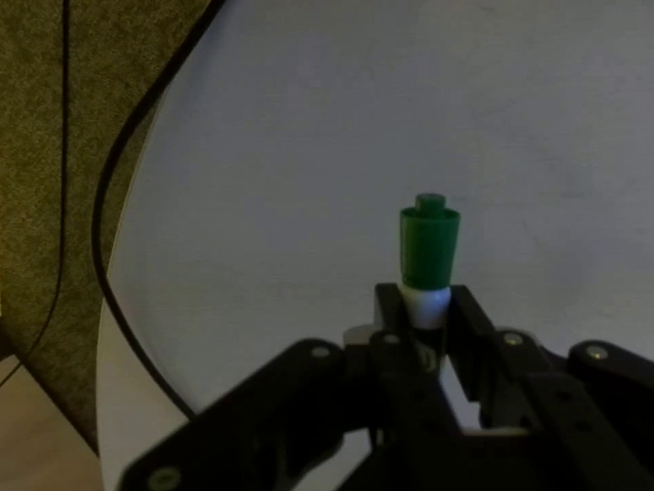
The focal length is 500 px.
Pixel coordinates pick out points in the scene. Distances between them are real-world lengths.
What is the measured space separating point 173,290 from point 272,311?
0.075 m

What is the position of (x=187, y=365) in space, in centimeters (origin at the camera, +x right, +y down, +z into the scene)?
(-10.1, 8.7, 36.2)

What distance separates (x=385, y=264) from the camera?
0.908 ft

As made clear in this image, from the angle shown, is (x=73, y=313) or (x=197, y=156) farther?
(x=73, y=313)

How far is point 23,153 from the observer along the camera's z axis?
1302 mm

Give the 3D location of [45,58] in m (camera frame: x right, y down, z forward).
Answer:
(-0.650, -0.432, 1.168)

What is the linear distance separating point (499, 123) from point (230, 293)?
192mm

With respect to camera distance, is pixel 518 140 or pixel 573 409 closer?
pixel 573 409

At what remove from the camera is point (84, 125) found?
1.201m

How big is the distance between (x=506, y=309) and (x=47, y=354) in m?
1.628

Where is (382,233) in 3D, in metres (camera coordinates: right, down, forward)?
(0.030, -0.006, 0.271)

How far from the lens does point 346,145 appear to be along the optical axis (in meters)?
0.261

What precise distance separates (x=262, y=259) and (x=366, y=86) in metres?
0.120

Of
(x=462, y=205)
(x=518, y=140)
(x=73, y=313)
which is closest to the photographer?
(x=518, y=140)

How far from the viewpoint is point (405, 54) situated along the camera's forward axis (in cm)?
23.4

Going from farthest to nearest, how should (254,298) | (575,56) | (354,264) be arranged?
(254,298) > (354,264) > (575,56)

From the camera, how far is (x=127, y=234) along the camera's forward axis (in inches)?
13.31

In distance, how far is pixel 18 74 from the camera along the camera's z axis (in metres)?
1.215

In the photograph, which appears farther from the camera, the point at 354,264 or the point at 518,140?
the point at 354,264

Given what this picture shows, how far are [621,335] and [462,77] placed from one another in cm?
14.7

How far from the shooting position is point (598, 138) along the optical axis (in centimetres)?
21.7

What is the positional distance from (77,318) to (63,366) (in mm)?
206

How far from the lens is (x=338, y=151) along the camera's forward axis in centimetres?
26.3
